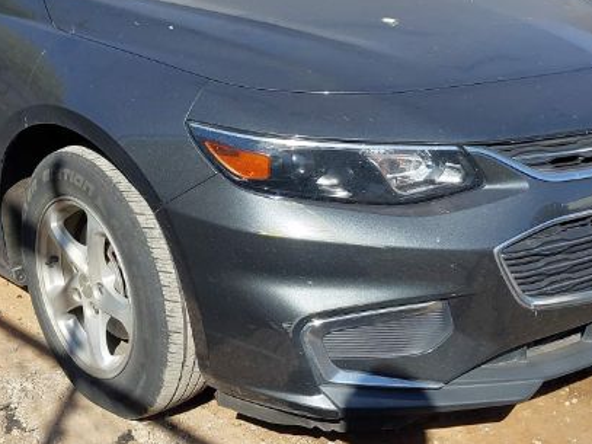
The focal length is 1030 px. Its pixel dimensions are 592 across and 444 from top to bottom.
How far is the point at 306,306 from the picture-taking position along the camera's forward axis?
91.6 inches

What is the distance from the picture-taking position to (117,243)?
2.59m

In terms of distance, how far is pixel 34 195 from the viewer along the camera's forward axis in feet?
9.44

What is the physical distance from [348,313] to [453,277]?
0.24 meters

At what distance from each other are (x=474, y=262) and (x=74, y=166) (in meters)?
1.06

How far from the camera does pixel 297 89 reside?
2397 millimetres

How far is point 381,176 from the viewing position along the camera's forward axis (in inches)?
91.4

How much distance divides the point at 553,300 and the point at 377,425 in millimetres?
491

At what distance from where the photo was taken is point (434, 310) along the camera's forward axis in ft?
7.76

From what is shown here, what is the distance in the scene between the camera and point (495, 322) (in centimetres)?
239

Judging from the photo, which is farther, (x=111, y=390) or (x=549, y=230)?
(x=111, y=390)

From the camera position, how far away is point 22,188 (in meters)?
2.99

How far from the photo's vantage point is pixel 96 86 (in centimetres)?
260

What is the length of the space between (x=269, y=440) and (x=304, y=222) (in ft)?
2.71

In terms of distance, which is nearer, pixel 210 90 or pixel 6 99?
pixel 210 90

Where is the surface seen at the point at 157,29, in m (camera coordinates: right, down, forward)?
(-0.36, -0.50, 2.63)

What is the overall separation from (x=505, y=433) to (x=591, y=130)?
2.96 ft

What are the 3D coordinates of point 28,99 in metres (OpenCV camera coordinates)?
(-0.74, -0.34, 2.78)

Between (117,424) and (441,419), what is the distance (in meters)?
0.89

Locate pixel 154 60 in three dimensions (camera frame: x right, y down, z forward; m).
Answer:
(-0.35, -0.40, 2.55)

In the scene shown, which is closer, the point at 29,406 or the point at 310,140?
the point at 310,140
